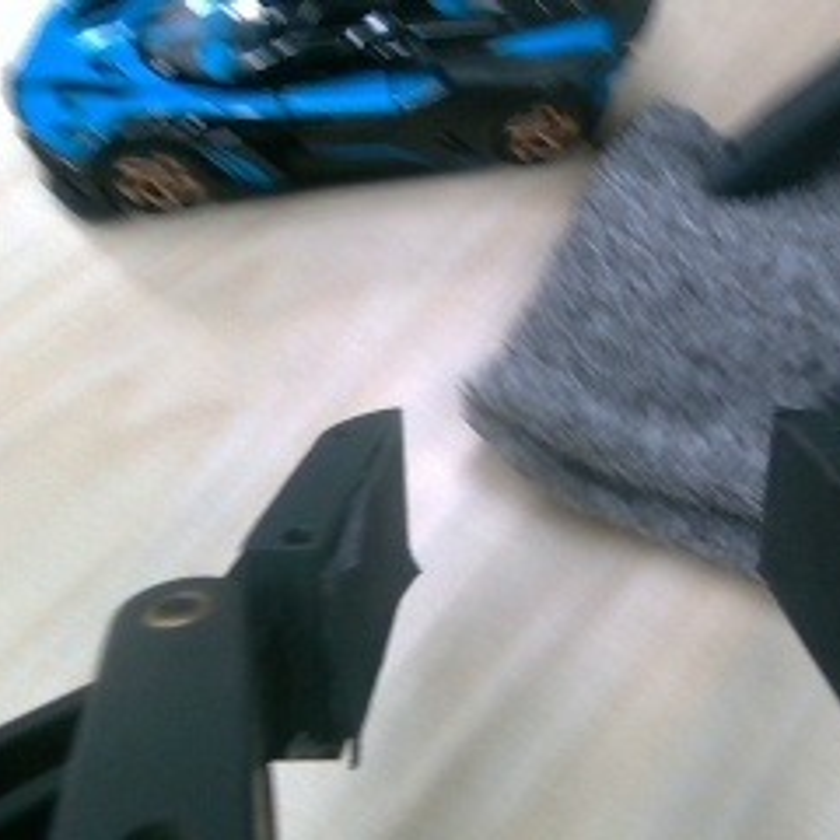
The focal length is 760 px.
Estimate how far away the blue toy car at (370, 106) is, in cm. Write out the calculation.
True size ≈ 13.6 cm
Opposite edges: (12, 106), (603, 106)
Apparent size = 603 − 12 = 591 px
Depth = focal length × true size / apparent size = 760 × 13.6 / 591 = 17.5 cm
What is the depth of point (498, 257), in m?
0.181
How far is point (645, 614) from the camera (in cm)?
15.0
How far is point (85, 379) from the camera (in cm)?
16.3
